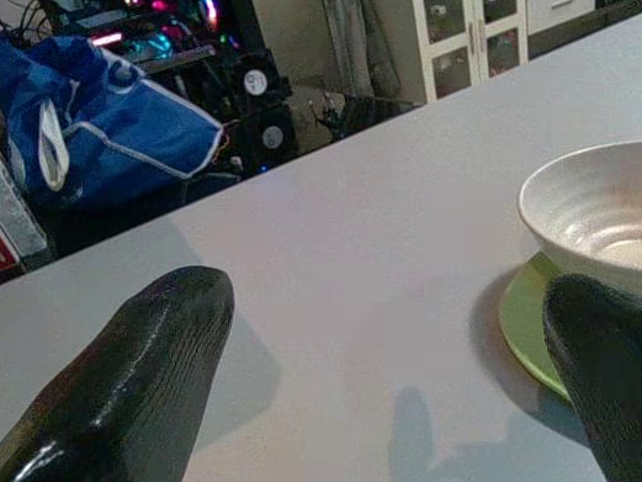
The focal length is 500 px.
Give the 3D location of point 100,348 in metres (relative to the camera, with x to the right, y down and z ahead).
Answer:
(-0.030, 0.015, 0.070)

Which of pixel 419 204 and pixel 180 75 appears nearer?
pixel 419 204

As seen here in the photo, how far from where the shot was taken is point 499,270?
35.7 centimetres

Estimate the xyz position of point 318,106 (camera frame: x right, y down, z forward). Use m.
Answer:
(-0.003, -0.255, 0.955)

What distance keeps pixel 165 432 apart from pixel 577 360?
0.067m

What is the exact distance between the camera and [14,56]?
0.656 m

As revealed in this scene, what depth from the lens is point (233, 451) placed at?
0.284m

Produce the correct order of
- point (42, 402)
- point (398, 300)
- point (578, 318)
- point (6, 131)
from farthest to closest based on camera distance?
point (6, 131) > point (398, 300) > point (578, 318) > point (42, 402)

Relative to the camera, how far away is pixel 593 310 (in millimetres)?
79

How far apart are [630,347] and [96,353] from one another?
7.4 centimetres

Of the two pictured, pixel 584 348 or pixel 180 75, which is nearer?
pixel 584 348

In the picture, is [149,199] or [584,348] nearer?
[584,348]

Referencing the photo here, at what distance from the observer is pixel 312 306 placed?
0.382m

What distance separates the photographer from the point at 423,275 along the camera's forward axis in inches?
14.88

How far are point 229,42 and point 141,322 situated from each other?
46.56 inches

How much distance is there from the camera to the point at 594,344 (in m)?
0.078

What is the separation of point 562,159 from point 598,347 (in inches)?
11.45

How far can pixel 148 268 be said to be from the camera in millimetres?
515

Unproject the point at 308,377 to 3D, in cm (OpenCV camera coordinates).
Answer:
(-0.7, 8.6, 31.9)

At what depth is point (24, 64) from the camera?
2.164 feet

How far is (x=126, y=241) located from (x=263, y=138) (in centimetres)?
47.6

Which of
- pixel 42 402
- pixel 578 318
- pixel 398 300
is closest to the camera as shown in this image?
pixel 42 402

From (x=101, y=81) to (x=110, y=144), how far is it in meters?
0.098
